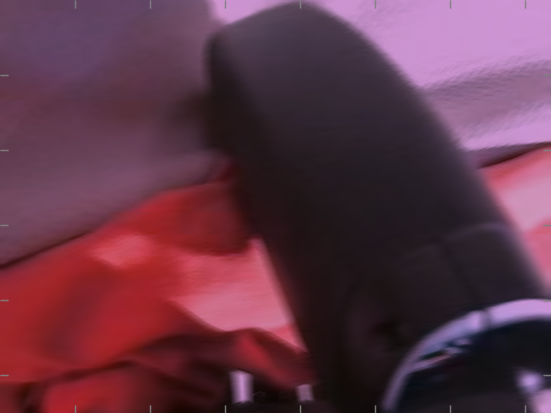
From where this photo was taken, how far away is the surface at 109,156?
The surface at 109,156 sits about 8.1 cm away.

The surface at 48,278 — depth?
Roughly 7.9 cm.

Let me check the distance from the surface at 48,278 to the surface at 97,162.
That's roughly 2.5 cm.

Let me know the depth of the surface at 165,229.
It's roughly 8.3 cm from the lens.

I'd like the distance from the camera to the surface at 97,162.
Around 8.0 cm.

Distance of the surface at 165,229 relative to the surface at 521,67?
I get 8.3 cm.

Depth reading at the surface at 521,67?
It's about 10.0 cm away.

